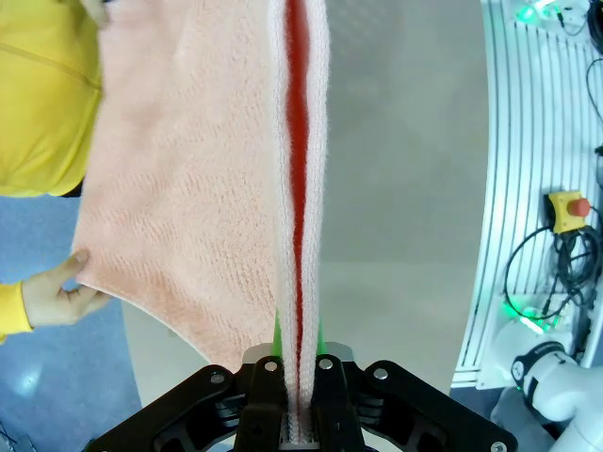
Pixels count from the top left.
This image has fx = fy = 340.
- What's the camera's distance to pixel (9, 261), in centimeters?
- Approximately 157 cm.
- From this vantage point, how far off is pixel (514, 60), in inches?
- The depth is 22 in.
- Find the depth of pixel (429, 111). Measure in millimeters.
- Approximately 455 mm.
